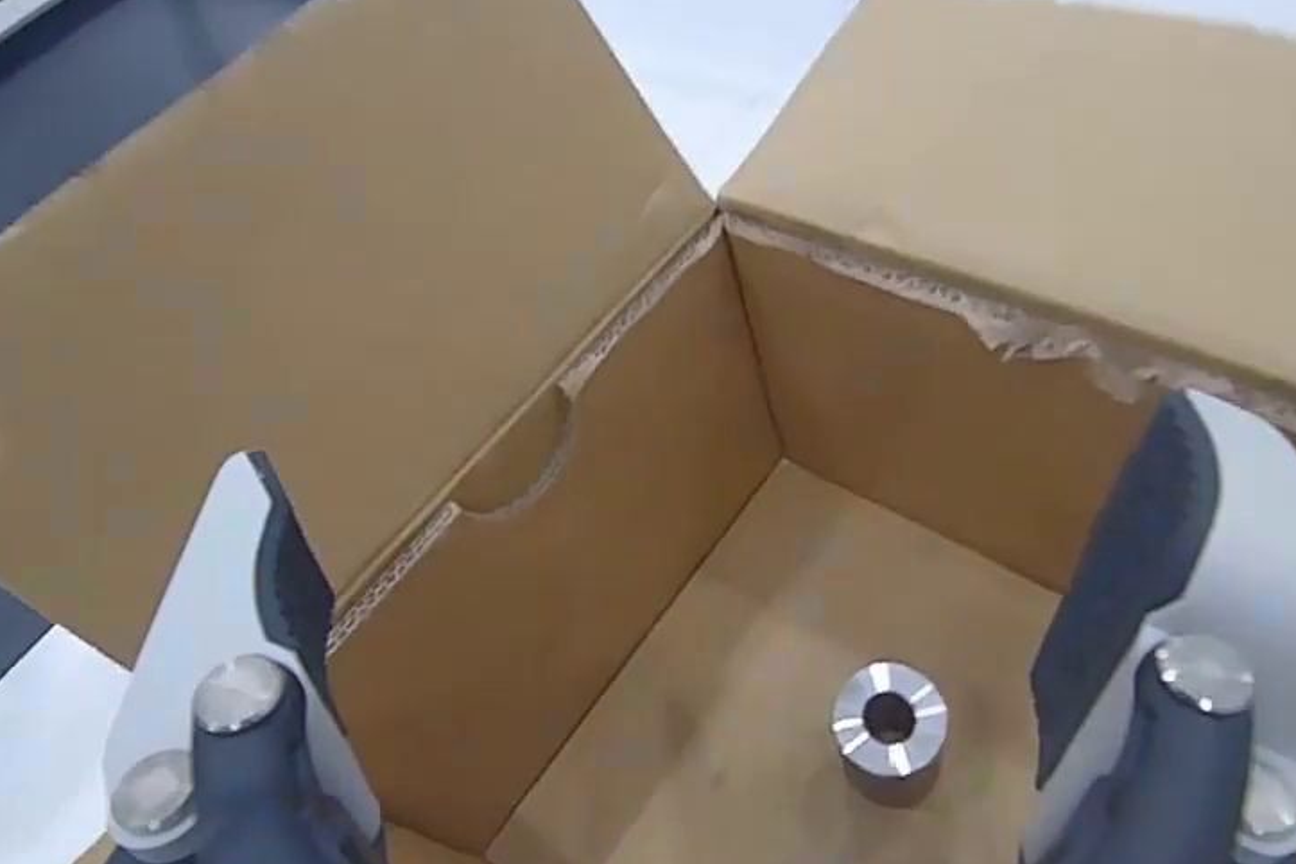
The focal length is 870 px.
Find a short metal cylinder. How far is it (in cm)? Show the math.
Location: (889, 717)
Endpoints: (831, 718), (944, 747)
Apparent size = sqrt((944 - 831)^2 + (747 - 718)^2) = 117 px
Actual size: about 3.9 cm
Depth = focal length * actual size / apparent size = 870 * 3.9 / 117 = 29.0 cm
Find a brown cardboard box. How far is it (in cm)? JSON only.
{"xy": [619, 461], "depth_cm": 32.3}
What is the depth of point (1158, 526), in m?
0.09
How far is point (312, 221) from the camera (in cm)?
23.7
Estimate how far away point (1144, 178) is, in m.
0.27
